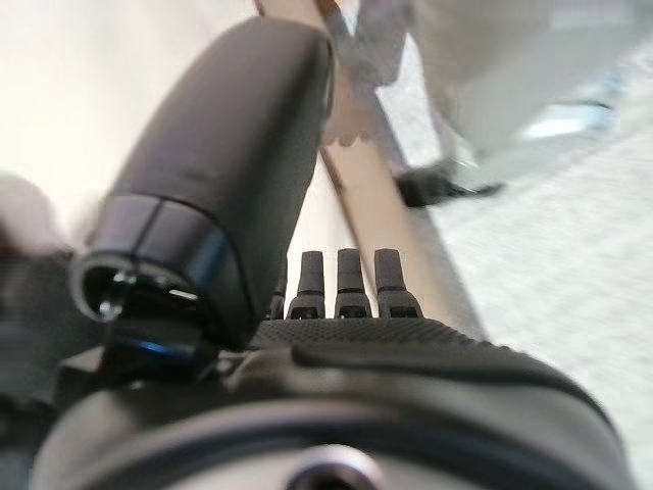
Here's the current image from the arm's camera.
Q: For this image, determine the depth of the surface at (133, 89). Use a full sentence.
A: The z-distance from the camera to the surface at (133, 89) is 323 mm.
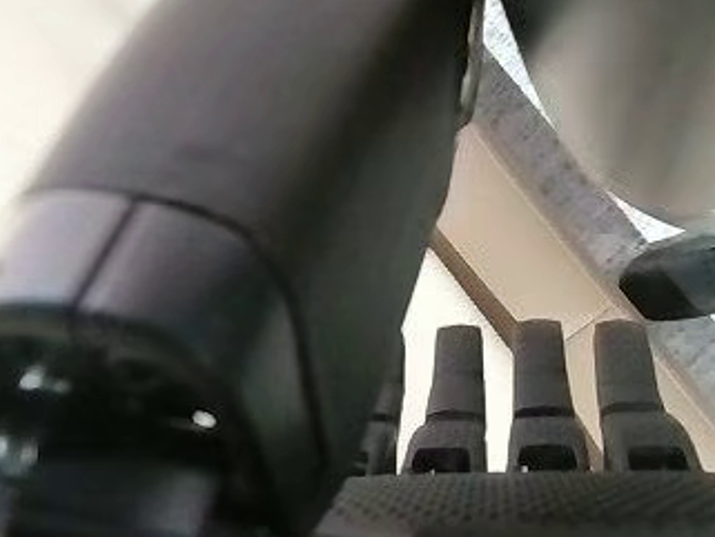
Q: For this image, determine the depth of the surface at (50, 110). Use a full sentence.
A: The z-distance from the camera to the surface at (50, 110) is 422 mm.
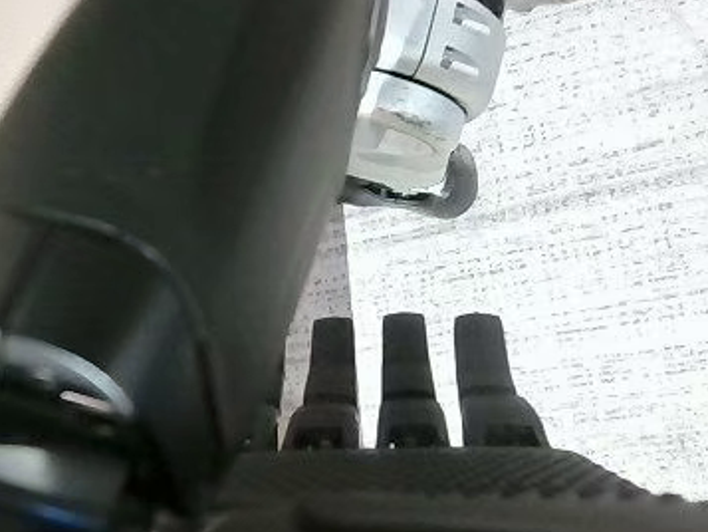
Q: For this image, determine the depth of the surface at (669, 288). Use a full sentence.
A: The z-distance from the camera to the surface at (669, 288) is 629 mm.
